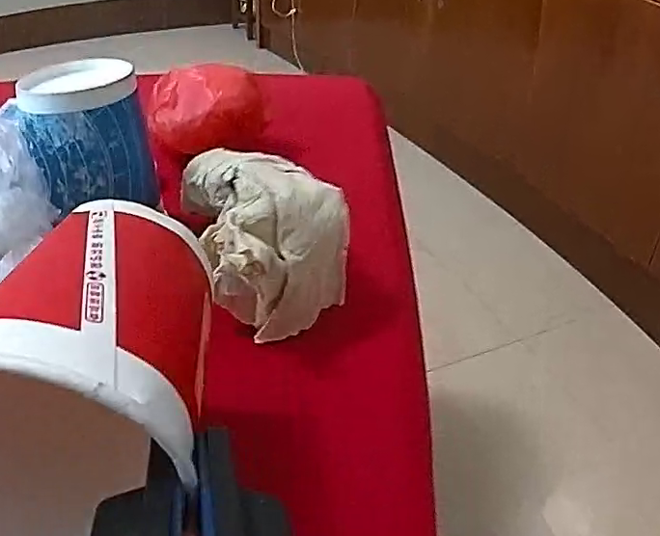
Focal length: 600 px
> The surface at (35, 287) is how far from the surface at (501, 29)? In cm, please.
126.7
> Depth of the surface at (447, 122) from the viewer? In cm, please.
143.8
> Is the surface at (343, 414) or the surface at (310, 507) the nearer one?
surface at (310, 507)
> camera to the surface at (35, 287) distance pls
In cm, please.
11.2
> The surface at (501, 29) vs the surface at (46, 490), which is nearer the lens?
surface at (46, 490)
